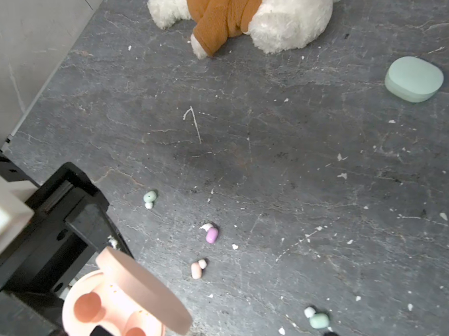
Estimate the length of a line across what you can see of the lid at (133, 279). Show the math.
True size ≈ 5.6 cm
Edges: (100, 253), (190, 325)
Size in the image = √((190 − 100)² + (325 − 253)²) = 115 px
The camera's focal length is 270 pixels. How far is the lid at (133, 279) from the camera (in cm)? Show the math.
Depth = focal length × true size / size in the image = 270 × 5.6 / 115 = 13.1 cm
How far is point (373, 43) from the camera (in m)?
0.380
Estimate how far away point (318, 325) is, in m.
0.313
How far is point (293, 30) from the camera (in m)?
0.338
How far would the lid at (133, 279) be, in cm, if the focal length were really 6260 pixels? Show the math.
Depth = focal length × true size / size in the image = 6260 × 5.6 / 115 = 304.8 cm
